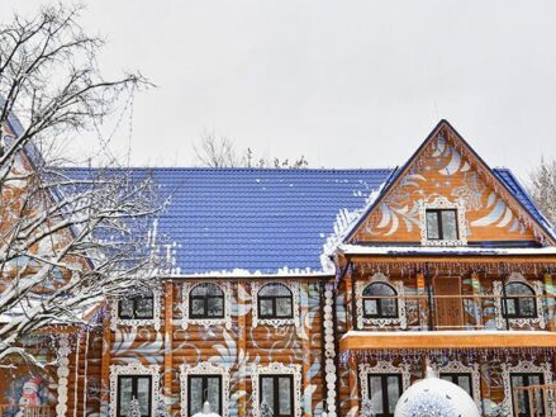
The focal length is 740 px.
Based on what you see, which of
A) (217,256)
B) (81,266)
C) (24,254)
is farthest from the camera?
(217,256)

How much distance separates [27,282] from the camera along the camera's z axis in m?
13.0

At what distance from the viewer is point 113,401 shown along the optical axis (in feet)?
66.2

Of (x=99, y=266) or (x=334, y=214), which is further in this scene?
(x=334, y=214)

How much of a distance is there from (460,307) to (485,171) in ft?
13.2

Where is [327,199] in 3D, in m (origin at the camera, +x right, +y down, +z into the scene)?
(1.58, -0.28, 24.45)

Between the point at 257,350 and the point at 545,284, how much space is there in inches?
337

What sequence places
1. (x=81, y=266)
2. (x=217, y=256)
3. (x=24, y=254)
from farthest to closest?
(x=217, y=256)
(x=81, y=266)
(x=24, y=254)

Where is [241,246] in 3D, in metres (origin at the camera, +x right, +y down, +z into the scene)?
(-1.10, 1.14, 22.13)

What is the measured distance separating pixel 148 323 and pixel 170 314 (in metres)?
0.70

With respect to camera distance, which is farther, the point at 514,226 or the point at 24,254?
the point at 514,226

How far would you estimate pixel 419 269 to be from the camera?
814 inches

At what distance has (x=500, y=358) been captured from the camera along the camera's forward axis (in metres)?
21.4

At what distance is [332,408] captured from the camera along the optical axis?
20496 millimetres

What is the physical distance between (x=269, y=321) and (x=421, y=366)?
4437 millimetres

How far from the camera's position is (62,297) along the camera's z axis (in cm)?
1360

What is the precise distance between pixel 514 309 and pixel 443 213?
11.2ft

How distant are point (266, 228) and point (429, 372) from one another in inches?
267

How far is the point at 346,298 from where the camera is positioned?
2133 cm

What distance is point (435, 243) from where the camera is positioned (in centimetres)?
2180

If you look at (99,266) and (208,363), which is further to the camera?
(208,363)

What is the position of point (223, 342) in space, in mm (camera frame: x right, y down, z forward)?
(-1546, 3809, 20900)

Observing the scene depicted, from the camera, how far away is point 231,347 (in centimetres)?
2087
